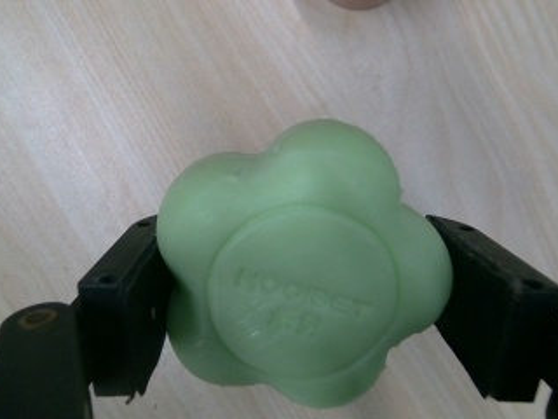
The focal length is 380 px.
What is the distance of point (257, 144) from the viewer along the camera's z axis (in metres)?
0.151

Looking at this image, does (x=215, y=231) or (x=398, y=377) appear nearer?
(x=215, y=231)

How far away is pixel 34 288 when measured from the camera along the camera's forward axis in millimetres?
149

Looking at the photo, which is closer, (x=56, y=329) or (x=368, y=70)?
(x=56, y=329)

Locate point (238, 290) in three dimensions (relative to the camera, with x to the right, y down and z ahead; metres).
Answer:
(-0.008, 0.015, 0.070)

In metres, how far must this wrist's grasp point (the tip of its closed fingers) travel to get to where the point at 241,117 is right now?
0.059

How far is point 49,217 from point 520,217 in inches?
7.49

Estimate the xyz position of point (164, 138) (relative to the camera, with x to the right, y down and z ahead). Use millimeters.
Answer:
(-45, -28, 149)

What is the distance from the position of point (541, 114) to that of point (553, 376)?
0.408 feet

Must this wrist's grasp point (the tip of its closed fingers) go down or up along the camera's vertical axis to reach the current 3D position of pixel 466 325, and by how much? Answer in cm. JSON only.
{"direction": "down", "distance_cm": 1.8}

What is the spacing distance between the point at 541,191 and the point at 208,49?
0.475ft

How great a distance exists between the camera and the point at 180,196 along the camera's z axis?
72mm

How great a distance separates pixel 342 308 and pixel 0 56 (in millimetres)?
162

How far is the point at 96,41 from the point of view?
145 mm

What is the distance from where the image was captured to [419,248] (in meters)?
0.073

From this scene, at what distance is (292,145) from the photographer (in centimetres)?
6.9

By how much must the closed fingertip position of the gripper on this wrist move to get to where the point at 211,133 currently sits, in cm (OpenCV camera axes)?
(-3.0, -3.7, 3.7)

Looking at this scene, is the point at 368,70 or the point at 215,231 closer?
the point at 215,231

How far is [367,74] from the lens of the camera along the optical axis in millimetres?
151

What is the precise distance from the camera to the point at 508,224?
0.157 m

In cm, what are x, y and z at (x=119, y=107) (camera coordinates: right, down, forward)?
(-6.3, -4.0, 14.7)

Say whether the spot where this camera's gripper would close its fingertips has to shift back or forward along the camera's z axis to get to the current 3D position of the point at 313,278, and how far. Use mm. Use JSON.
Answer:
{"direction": "back", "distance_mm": 44}

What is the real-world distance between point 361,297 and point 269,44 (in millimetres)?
115

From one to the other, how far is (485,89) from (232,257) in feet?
0.447

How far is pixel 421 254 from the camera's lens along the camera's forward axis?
73 millimetres
